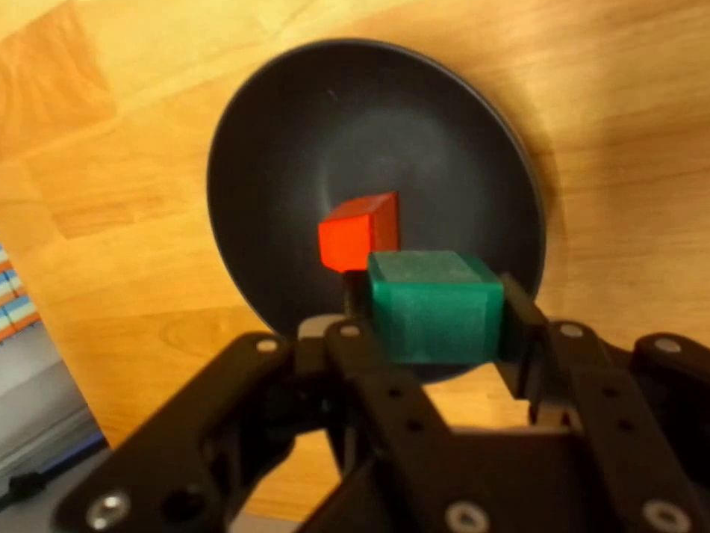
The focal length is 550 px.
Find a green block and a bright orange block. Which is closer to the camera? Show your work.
Green block: pixel (438, 316), depth ~ 14.6 cm
Bright orange block: pixel (349, 238), depth ~ 28.2 cm
Compare the depths: 14.6 < 28.2
Closer: green block
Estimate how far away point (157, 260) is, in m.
0.423
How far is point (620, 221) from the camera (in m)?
0.265
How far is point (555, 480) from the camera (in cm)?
8.5
